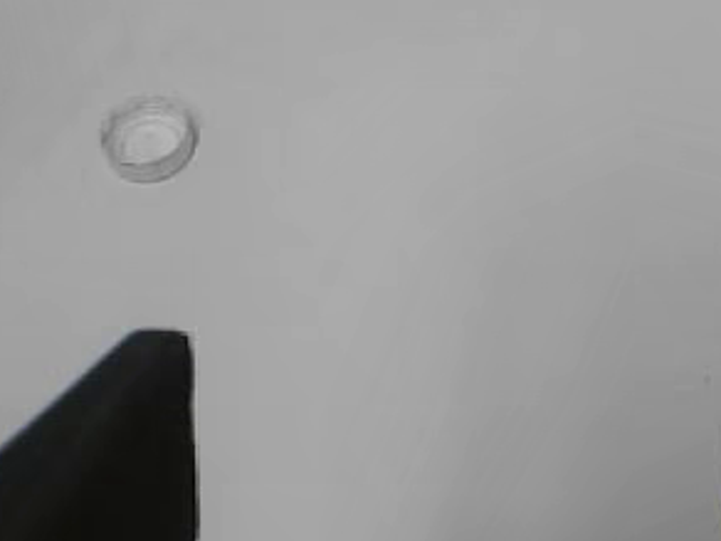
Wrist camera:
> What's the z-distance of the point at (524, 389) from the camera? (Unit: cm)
about 36.6 centimeters
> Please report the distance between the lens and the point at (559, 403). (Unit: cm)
about 36.4 centimeters
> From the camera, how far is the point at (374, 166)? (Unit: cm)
about 40.7 centimeters
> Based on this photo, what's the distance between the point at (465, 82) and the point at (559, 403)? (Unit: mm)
about 123 millimeters
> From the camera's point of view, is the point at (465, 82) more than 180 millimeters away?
yes
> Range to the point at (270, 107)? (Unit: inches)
about 16.6 inches
